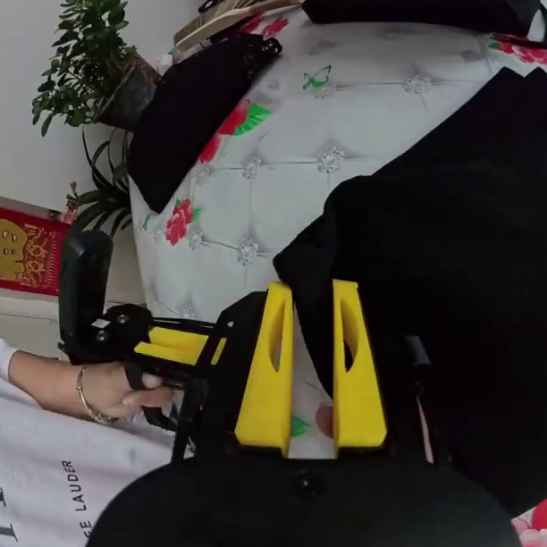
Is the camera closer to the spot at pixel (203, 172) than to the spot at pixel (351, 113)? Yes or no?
no
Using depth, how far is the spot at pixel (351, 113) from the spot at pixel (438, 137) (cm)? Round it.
12
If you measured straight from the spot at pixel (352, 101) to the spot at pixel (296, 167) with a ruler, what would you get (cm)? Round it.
12
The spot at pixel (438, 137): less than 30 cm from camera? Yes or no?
yes
